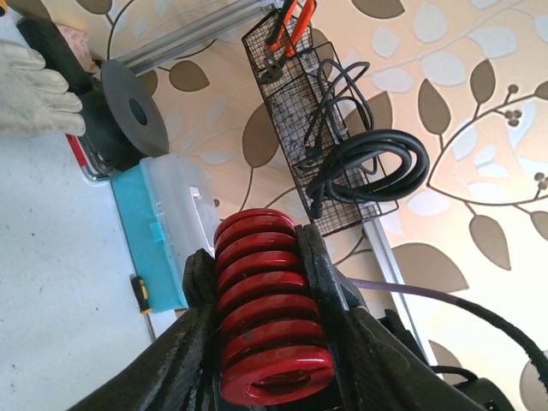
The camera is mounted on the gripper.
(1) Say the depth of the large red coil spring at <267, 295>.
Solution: Approximately 89 millimeters
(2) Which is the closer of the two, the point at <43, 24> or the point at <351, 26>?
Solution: The point at <43, 24>
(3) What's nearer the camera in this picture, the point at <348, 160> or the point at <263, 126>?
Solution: The point at <348, 160>
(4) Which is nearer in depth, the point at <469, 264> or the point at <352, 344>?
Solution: The point at <352, 344>
